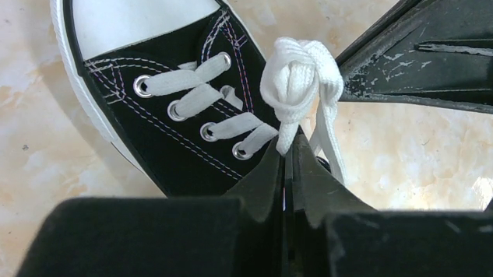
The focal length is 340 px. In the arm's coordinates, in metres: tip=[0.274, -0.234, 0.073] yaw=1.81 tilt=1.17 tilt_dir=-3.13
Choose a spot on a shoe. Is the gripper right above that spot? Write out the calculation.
Shoe: pixel (164, 62)
Where the gripper would land: (242, 153)
Error right in the picture ~ -0.055 m
Error up in the picture ~ 0.033 m
Picture right, in the arm's axes = (cos(yaw), sin(yaw)) = (cos(1.81), sin(1.81)) = (-0.237, 0.972)
Picture up, in the arm's axes = (-sin(yaw), cos(yaw)) = (-0.972, -0.237)
Move = error right * picture right + error up * picture up = -0.055 * (-0.237, 0.972) + 0.033 * (-0.972, -0.237) = (-0.019, -0.061) m
Goal = tip + move = (0.274, -0.234) + (-0.019, -0.061) = (0.255, -0.295) m
Distance to move = sqrt((-0.019)**2 + (-0.061)**2) = 0.064 m
Lined up (within 0.02 m)? 0.064 >= 0.02, so no
